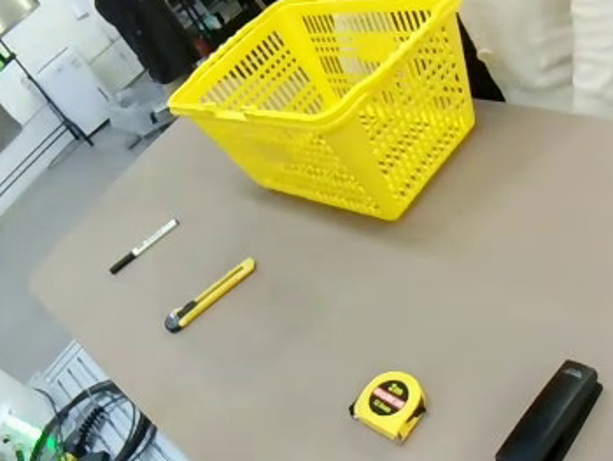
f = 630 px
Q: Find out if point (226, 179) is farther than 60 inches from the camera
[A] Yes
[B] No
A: [B] No
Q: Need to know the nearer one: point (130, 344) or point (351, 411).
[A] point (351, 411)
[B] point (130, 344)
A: [A] point (351, 411)
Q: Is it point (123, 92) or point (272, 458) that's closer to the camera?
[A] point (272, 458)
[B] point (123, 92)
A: [A] point (272, 458)
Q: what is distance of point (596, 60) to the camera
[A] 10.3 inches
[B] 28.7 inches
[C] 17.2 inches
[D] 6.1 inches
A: [B] 28.7 inches
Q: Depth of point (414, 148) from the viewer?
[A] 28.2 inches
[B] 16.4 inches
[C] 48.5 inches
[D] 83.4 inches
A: [A] 28.2 inches
